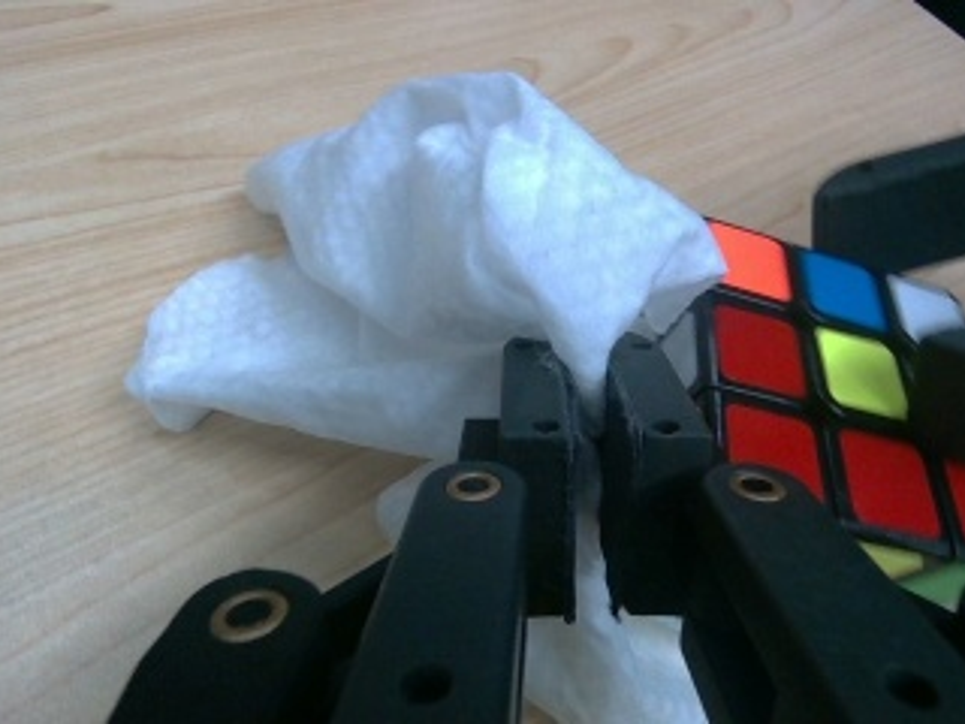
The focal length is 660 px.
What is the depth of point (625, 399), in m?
0.08
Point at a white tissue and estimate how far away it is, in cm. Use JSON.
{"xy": [480, 233], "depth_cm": 8.8}
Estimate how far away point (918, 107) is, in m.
0.29
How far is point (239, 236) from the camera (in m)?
0.16
